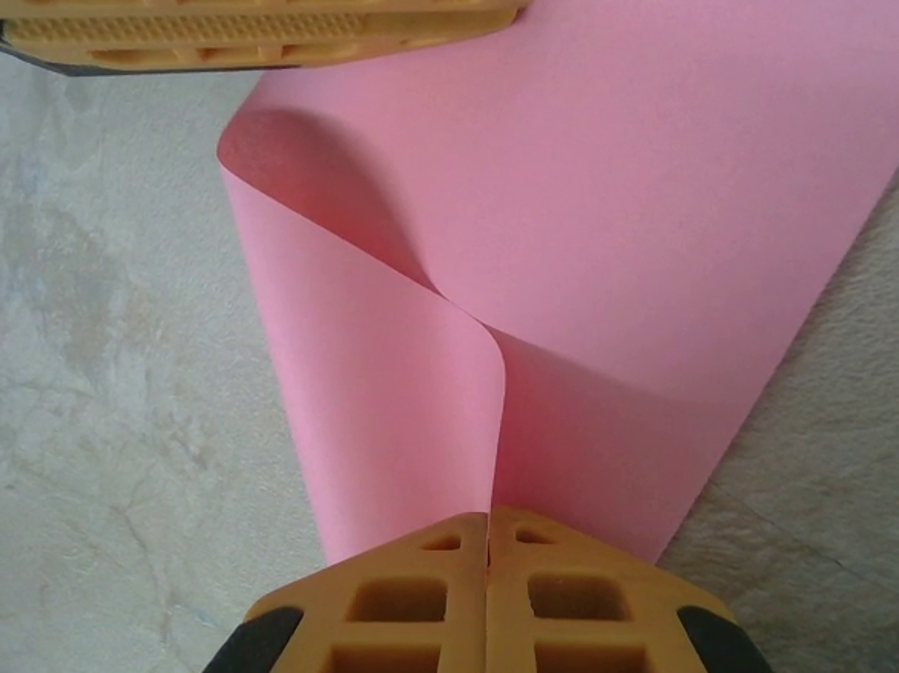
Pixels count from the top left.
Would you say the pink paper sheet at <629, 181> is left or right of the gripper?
Right.
